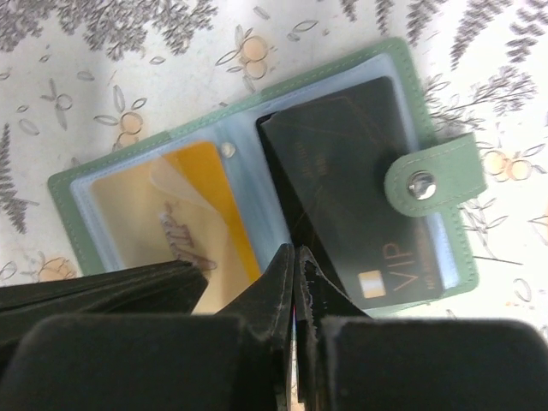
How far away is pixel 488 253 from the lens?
145 mm

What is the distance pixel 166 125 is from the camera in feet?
0.524

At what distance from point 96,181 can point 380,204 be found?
117mm

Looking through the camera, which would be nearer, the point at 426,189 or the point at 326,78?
the point at 426,189

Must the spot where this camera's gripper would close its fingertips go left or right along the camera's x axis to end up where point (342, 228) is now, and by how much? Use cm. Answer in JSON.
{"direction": "right", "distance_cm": 1.9}

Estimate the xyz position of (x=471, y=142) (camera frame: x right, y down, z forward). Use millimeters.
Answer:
(71, -23, 128)

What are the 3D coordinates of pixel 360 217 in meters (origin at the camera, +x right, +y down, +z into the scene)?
(0.035, 0.005, 0.147)

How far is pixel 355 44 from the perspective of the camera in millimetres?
143

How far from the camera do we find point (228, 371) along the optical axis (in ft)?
0.103

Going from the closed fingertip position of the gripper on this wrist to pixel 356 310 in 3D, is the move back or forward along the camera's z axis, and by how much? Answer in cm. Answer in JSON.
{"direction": "back", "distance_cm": 6.7}

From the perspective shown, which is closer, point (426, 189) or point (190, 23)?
point (426, 189)

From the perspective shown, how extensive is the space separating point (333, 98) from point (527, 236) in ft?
0.315

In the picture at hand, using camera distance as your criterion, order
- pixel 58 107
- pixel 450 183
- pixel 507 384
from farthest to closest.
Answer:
pixel 58 107
pixel 450 183
pixel 507 384

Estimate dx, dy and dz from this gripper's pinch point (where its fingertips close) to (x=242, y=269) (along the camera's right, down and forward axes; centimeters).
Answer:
(-2.2, 0.7, 0.6)

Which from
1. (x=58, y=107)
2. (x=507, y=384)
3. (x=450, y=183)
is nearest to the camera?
(x=507, y=384)

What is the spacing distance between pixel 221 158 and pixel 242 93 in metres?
0.028

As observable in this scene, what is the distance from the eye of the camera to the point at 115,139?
6.46 inches

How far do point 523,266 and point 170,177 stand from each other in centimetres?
14.8

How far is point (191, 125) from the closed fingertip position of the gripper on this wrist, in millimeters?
68

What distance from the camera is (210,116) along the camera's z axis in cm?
15.3

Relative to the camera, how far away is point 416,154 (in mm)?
122

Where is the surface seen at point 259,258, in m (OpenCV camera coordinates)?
(-0.006, 0.022, 0.153)

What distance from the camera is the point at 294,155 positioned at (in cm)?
14.7

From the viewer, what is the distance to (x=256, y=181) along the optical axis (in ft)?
0.492

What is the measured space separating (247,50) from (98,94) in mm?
67

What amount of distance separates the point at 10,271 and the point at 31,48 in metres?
0.103
